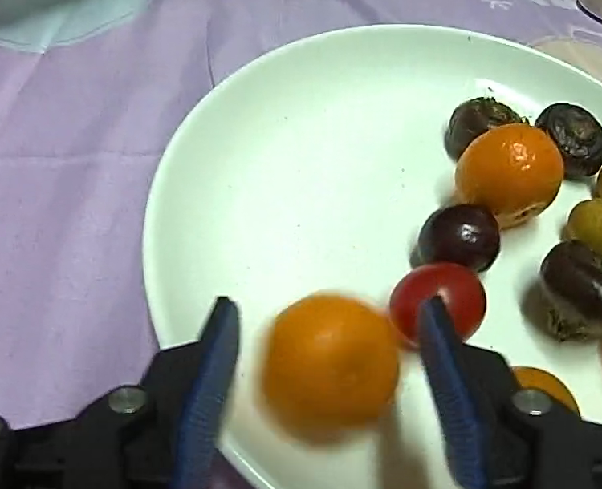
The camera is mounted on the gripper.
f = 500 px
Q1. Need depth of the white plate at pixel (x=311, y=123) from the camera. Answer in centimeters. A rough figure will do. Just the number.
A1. 22

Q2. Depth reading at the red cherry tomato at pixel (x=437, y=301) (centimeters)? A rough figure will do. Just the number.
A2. 12

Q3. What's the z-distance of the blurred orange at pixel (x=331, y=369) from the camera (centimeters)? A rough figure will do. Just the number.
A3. 12

